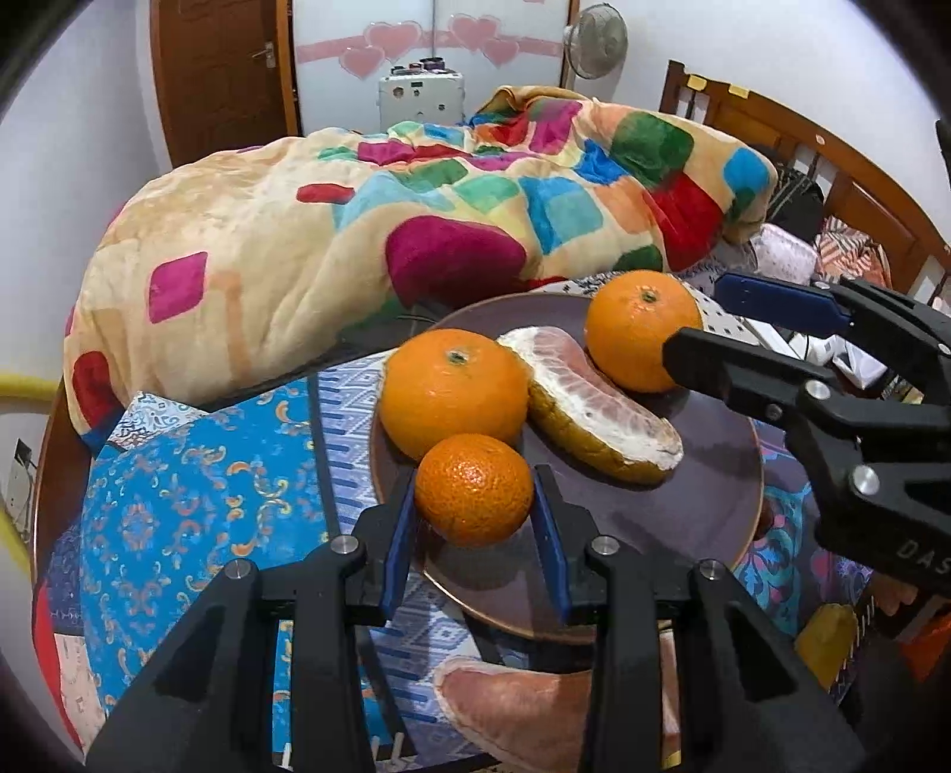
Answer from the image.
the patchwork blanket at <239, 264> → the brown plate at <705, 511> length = 451mm.
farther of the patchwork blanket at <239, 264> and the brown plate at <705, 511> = The patchwork blanket.
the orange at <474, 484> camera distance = 97mm.
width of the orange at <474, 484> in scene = 35mm.
